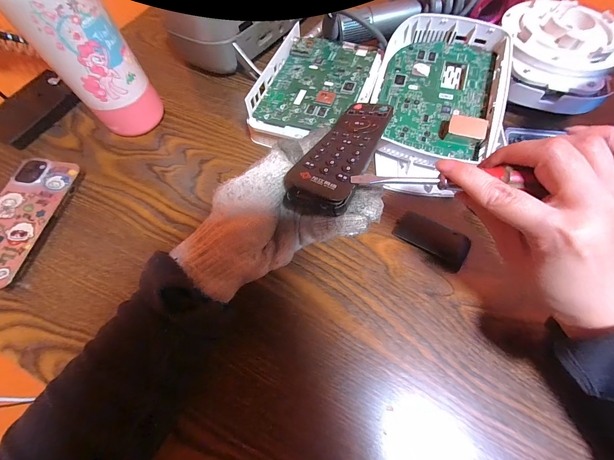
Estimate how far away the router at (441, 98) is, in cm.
30.3
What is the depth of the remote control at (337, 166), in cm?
22.4
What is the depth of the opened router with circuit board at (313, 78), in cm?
32.5
